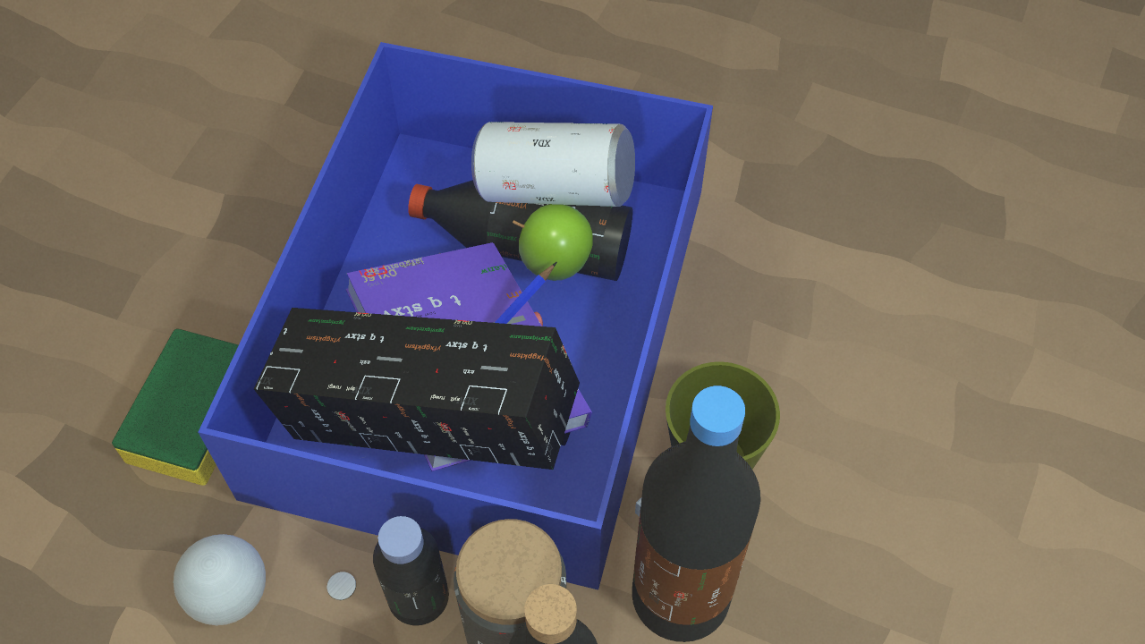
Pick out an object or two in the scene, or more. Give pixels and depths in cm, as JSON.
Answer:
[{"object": "jar", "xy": [503, 577], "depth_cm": 83.3}, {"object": "coin", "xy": [341, 586], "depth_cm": 96.5}]

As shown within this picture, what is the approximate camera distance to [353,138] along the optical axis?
3.545 feet

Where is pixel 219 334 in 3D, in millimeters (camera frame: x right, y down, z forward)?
(-307, 11, 1088)

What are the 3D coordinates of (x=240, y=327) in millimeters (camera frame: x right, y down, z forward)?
(-290, 5, 1092)

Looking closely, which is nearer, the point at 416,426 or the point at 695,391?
the point at 416,426

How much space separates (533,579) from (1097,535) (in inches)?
18.38

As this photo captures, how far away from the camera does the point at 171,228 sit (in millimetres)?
1150

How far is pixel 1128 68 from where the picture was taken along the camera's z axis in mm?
1252

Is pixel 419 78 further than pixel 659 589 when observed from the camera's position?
Yes

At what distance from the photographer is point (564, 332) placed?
1.085 meters

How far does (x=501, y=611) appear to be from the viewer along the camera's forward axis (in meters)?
0.821

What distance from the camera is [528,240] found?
101.6cm

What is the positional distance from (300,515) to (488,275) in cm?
24.8

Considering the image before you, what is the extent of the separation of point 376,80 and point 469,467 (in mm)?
355

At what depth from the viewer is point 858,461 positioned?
3.353 ft

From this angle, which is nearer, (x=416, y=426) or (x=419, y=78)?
(x=416, y=426)

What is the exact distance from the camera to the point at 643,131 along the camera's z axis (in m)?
1.113

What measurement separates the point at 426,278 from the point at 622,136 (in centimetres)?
19.9
